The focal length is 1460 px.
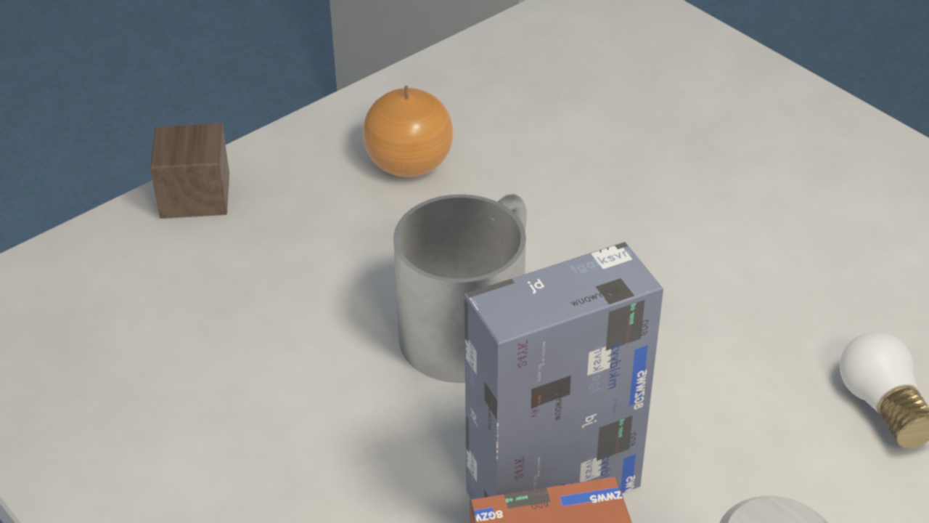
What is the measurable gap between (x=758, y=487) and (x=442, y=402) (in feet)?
0.620

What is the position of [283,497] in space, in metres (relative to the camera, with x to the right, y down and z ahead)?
(-0.101, 0.131, 0.816)

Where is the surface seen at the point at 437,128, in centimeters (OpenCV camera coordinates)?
(-1.8, -9.0, 99.0)

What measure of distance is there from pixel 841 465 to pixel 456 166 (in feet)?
1.146

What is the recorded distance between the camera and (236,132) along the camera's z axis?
8.312ft

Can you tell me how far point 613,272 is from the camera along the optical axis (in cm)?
72.3

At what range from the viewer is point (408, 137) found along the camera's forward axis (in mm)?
983

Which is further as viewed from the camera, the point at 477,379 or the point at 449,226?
the point at 449,226

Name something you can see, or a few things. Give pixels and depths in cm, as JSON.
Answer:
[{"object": "mug", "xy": [456, 253], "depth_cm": 90.7}, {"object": "bulb", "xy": [887, 384], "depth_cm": 83.1}]

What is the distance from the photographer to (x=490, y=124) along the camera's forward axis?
1.067 m

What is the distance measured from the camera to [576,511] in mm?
721

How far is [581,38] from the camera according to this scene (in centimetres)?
114.8

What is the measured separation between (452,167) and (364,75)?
1331 mm

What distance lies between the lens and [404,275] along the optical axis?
842 mm

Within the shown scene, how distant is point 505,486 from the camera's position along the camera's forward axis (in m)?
0.763

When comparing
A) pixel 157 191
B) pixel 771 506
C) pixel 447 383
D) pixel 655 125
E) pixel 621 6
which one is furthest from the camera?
pixel 621 6

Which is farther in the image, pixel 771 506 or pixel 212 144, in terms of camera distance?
pixel 212 144

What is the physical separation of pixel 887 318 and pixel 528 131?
29.2 centimetres
